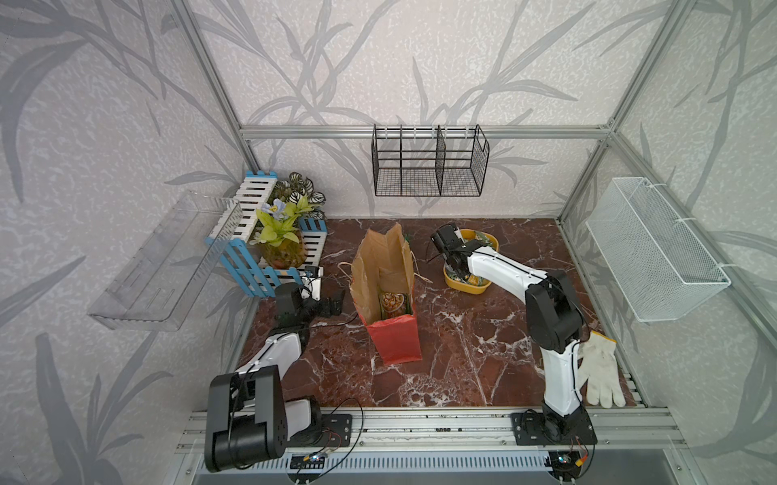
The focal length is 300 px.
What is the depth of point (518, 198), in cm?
122.0
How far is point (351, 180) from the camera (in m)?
1.135
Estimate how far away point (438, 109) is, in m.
0.936
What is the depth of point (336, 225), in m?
1.222
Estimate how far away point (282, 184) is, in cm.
97.5
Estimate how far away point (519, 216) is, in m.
1.286
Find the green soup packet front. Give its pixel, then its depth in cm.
(393, 304), 95.9 cm
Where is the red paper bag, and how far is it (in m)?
(384, 278), 1.021 m
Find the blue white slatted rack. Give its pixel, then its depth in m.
(230, 242), 0.793 m
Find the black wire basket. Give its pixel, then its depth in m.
(406, 161), 1.081 m
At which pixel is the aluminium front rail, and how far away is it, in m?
(359, 430), 0.756 m
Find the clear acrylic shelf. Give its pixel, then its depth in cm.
(160, 285), 68.5 cm
